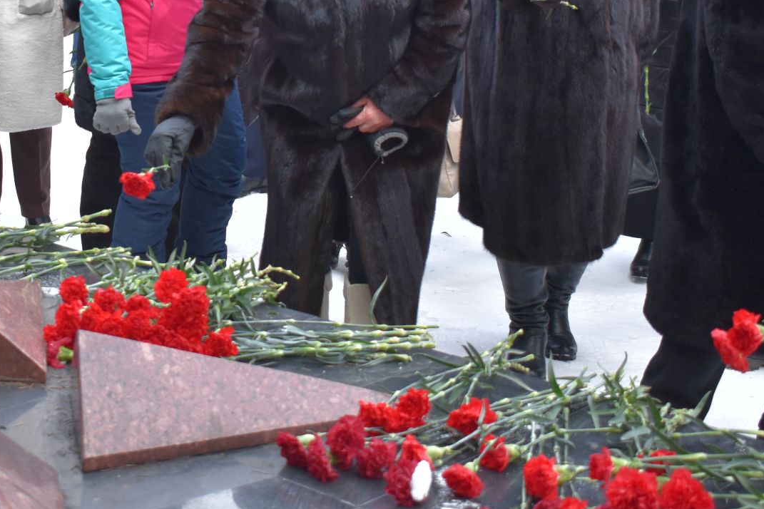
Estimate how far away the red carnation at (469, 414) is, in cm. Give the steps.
Edges: (446, 425), (489, 403)
True span ≈ 7.7 cm
Span in the image = √((489 - 446)² + (425 - 403)²) = 48 px
Focal length ≈ 1320 px
Distance = focal length · true span / span in the image = 1320 · 7.7 / 48 = 211.8 cm
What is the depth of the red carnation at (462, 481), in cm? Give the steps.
Edges: (443, 481), (482, 481)
True span ≈ 5.7 cm
Span in the image = 482 - 443 = 39 px
Distance = focal length · true span / span in the image = 1320 · 5.7 / 39 = 192.9 cm
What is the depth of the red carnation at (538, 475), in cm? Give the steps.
Edges: (539, 454), (539, 500)
True span ≈ 6.4 cm
Span in the image = 500 - 454 = 46 px
Distance = focal length · true span / span in the image = 1320 · 6.4 / 46 = 183.7 cm
